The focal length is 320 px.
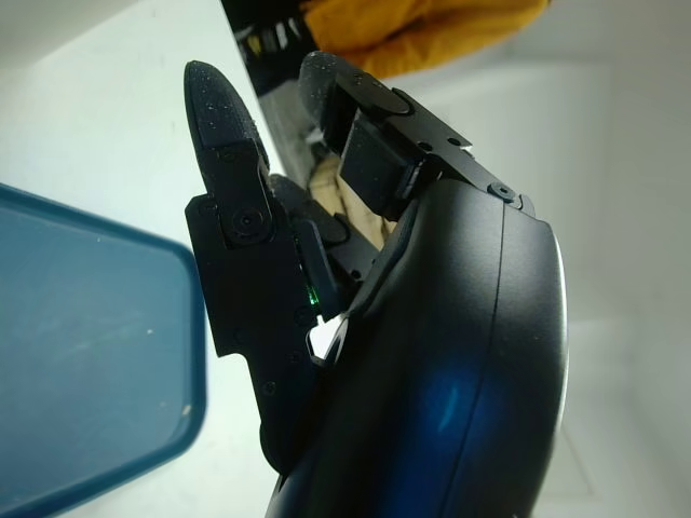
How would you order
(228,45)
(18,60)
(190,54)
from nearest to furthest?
(18,60)
(190,54)
(228,45)

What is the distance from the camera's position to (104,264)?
0.226 meters

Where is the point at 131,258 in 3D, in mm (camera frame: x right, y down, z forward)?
(-155, 4, 249)

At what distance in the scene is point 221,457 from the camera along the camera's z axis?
0.306m

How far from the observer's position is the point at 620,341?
11.371ft

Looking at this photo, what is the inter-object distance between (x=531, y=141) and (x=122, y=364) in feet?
13.612

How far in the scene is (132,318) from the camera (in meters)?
0.241

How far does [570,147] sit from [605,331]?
203.3cm

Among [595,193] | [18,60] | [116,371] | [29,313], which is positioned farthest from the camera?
[595,193]

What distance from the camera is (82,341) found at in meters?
0.203

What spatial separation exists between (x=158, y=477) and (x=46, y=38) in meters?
0.276

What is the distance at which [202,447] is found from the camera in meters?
0.284

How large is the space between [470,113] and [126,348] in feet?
13.249

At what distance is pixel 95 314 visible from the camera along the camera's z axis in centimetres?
21.4

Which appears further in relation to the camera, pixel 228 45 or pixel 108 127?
pixel 228 45

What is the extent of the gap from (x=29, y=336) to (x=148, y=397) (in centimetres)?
9.5

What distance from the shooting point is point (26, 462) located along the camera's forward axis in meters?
0.160

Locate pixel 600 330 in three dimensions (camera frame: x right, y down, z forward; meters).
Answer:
(2.930, 0.847, 3.511)

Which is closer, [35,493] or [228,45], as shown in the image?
[35,493]

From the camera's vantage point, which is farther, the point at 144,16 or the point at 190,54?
the point at 190,54

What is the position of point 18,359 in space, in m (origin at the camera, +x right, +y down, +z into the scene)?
(-0.167, 0.057, 0.168)

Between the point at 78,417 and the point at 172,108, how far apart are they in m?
0.288

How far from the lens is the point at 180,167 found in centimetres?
32.9
